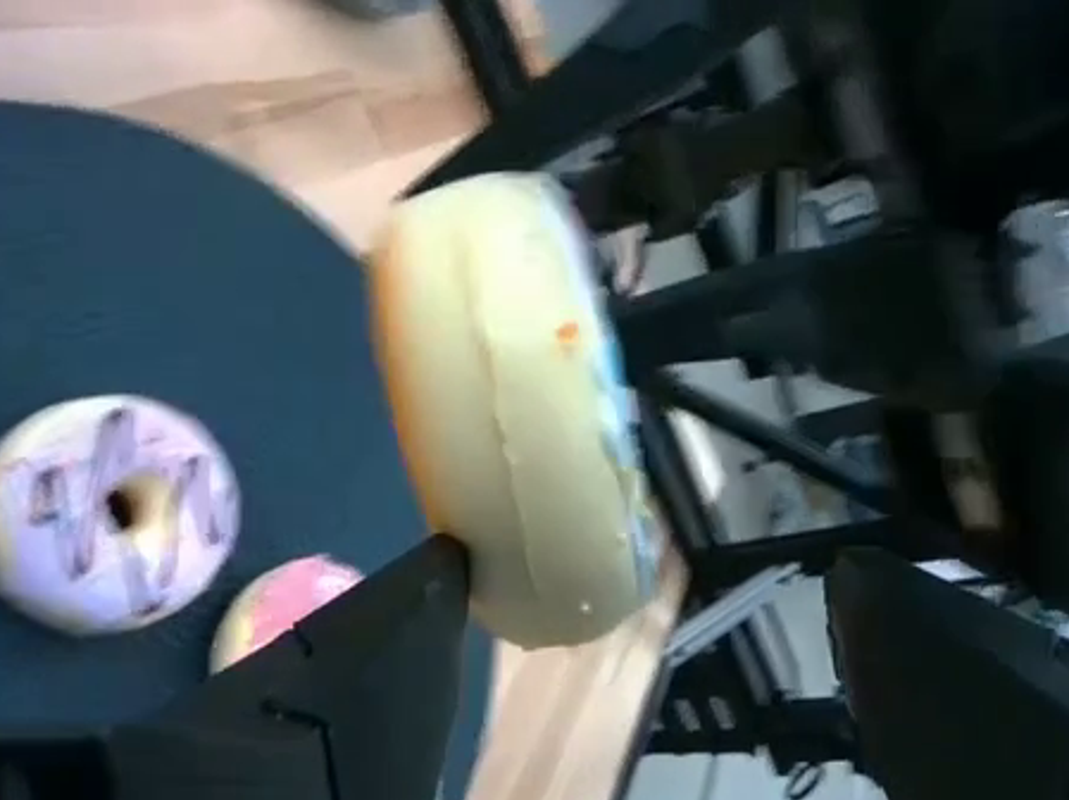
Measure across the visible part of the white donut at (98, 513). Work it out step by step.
Real size ≈ 7.9 cm
Opposite edges: (41, 413), (166, 616)
Size in pixels = √((166 - 41)² + (616 - 413)²) = 238 px
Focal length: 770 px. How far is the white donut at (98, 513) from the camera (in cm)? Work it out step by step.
Distance = focal length × real size / size in pixels = 770 × 7.9 / 238 = 25.6 cm
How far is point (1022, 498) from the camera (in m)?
0.135
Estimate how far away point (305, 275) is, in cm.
39.7
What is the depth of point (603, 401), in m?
0.098
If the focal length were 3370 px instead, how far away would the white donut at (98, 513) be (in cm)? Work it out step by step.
Distance = focal length × real size / size in pixels = 3370 × 7.9 / 238 = 111.9 cm
